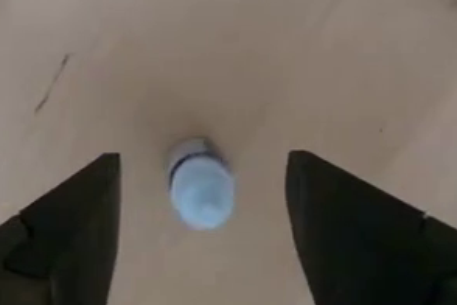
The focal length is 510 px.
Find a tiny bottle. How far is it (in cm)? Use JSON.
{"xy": [201, 185], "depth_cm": 13.6}
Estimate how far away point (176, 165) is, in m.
0.158
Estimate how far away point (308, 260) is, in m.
0.096
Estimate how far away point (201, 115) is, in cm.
16.9
